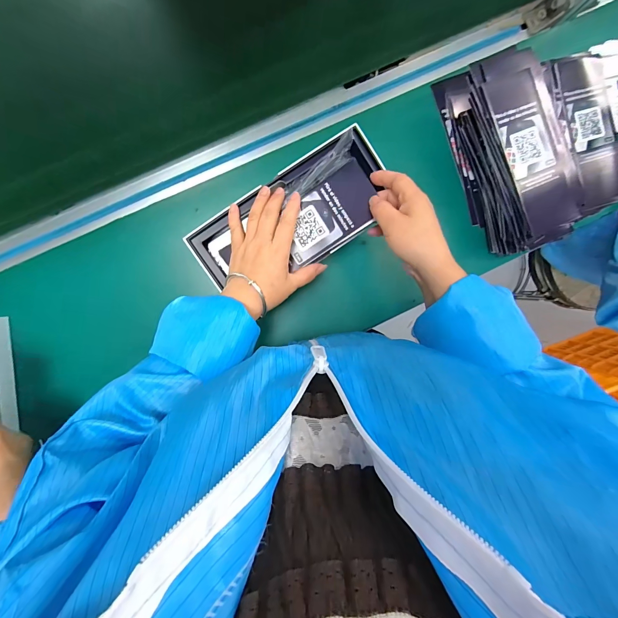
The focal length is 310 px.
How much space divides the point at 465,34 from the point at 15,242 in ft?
2.388

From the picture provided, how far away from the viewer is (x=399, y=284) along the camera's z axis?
1.551 feet

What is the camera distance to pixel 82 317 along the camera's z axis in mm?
479

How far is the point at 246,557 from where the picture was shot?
0.128m

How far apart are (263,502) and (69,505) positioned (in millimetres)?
124

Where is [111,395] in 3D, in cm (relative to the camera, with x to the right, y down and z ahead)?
(-17.8, 7.8, 28.1)

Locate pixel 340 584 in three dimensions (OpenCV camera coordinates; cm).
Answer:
(1.2, 10.1, 11.4)

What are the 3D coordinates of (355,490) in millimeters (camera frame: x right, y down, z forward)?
(23, 90, 154)

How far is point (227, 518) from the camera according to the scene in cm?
13.1

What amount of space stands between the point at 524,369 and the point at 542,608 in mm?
236

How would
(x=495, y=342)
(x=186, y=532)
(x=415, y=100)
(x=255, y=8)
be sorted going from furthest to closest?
(x=255, y=8)
(x=415, y=100)
(x=495, y=342)
(x=186, y=532)

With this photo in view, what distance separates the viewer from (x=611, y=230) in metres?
0.567

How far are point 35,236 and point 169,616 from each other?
0.513 meters

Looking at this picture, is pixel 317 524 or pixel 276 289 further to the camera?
pixel 276 289

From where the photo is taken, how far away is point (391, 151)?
47.5cm

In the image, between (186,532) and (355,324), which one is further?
(355,324)

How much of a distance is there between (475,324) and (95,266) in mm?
518

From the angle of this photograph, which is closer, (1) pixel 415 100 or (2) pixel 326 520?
(2) pixel 326 520

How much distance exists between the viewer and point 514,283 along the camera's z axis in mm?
1236

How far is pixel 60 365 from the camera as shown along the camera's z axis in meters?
0.472

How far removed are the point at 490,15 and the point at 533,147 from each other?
27.4cm

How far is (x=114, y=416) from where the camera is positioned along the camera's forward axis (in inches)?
11.05

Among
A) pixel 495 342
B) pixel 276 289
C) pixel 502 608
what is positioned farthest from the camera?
pixel 276 289
